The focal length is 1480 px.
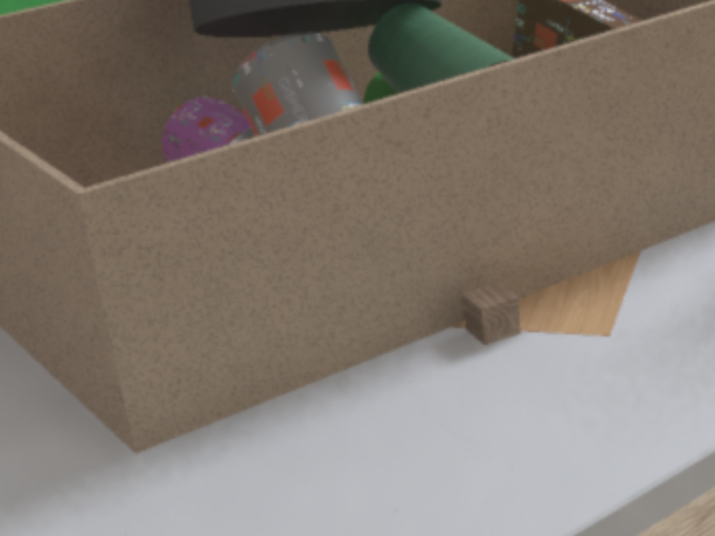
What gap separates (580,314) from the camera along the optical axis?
1010mm

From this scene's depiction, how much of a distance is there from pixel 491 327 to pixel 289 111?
23.2cm

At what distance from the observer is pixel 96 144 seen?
4.171 ft

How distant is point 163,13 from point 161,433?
470mm

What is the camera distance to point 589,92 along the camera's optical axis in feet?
3.333

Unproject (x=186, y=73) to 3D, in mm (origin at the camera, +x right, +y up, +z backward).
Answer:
(-144, 164, -1295)

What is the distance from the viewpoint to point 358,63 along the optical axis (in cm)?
138.3

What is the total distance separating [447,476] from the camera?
2.784 ft

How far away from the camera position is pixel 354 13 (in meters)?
1.176

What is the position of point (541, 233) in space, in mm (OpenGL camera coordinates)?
(128, 24, -1033)

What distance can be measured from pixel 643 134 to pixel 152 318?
38.5cm

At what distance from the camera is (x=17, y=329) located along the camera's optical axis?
105.3 centimetres

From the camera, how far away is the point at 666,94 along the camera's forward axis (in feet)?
3.463

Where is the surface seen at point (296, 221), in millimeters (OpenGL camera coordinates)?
(-37, 28, -921)

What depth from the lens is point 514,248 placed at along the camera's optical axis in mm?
1024
